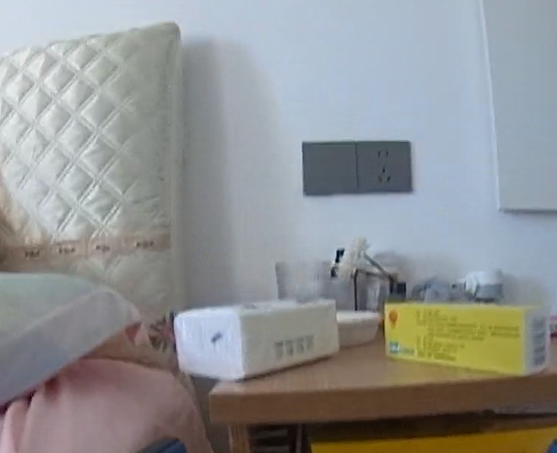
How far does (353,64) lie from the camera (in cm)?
89.4

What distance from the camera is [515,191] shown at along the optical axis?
85.1 centimetres

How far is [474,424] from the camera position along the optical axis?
0.46 m

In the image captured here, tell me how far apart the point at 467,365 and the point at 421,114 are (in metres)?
0.55

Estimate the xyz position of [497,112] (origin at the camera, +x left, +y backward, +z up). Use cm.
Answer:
(-35.6, -85.9, 20.0)

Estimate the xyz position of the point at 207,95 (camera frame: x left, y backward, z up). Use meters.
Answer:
(0.122, -0.900, 0.218)

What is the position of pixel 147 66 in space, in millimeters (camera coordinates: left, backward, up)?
(203, -798, 244)

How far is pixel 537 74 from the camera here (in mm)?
857

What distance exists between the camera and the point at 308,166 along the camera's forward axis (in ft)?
2.90

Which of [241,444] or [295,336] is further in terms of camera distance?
[295,336]

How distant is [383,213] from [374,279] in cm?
12.4

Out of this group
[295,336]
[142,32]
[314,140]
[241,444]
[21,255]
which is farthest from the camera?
[314,140]

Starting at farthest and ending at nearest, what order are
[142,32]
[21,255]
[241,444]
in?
[142,32], [21,255], [241,444]

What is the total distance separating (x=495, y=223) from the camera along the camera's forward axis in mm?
868

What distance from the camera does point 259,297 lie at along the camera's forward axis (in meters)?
0.88

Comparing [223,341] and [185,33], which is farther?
[185,33]

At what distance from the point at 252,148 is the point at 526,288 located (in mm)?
512

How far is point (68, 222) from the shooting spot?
0.74 metres

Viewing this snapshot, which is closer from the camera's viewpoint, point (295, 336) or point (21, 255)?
point (295, 336)

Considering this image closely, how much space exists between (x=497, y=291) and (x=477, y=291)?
0.03 meters

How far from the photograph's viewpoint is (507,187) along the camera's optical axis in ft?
2.80

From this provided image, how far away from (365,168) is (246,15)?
0.34 meters

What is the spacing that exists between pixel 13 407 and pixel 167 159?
0.47 m
